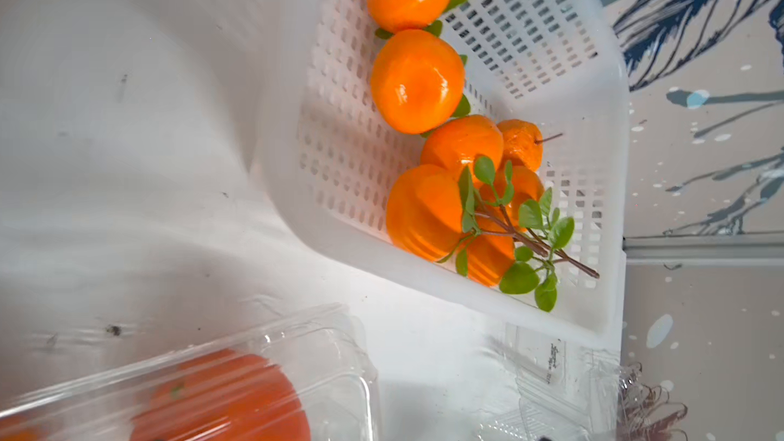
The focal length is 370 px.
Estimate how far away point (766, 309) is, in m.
0.585
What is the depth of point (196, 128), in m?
0.202
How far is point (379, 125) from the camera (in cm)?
28.2
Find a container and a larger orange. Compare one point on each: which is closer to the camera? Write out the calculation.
Container: pixel (533, 34), depth ≈ 33.0 cm
Larger orange: pixel (417, 82), depth ≈ 24.0 cm
Comparison: 24.0 < 33.0
Closer to the camera: larger orange
